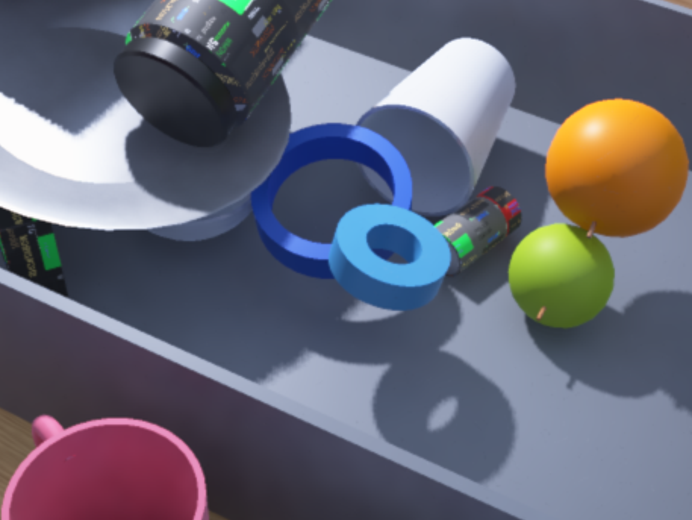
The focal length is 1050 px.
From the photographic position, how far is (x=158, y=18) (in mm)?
593

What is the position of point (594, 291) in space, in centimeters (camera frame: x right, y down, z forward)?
(14.3, 1.8, 60.1)

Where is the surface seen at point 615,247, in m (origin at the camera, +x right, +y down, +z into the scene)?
(0.178, -0.008, 0.690)

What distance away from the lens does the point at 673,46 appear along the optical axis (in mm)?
692

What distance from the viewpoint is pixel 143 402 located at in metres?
0.505

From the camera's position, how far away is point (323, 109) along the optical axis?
776 mm

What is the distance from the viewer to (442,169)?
28.46 inches

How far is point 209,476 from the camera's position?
0.523m

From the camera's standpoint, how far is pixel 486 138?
2.210ft

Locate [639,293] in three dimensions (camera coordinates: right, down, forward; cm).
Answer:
(18.7, 2.1, 66.3)

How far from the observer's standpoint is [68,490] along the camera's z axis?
483mm

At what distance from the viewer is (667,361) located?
0.625m
